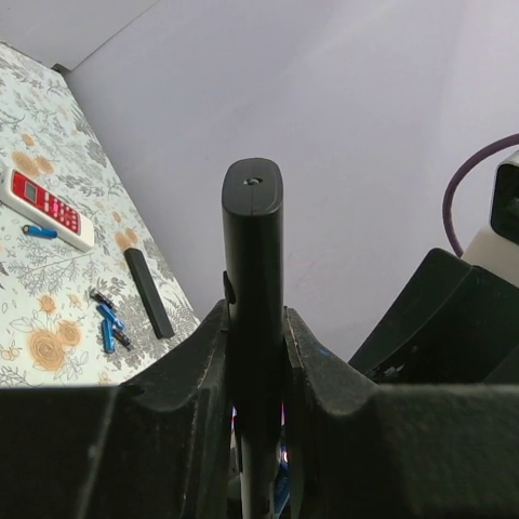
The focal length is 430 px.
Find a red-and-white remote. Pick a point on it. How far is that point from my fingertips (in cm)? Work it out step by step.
Where the fingertips would meet: at (258, 314), depth: about 14.9 cm
Red-and-white remote: at (20, 194), depth: about 47.7 cm
Ahead = object depth - fingertip depth = 47.7 - 14.9 = 32.8 cm
Right of the fingertips: about -27.4 cm
Down from the fingertips: about -9.7 cm
Total distance = sqrt(ahead^2 + right^2 + down^2) = sqrt(32.8^2 + (-27.4)^2 + (-9.7)^2) = 43.8 cm
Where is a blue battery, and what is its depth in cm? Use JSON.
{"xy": [106, 313], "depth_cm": 52.6}
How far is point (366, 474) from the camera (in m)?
0.036
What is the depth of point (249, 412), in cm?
11.3
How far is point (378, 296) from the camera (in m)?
0.769
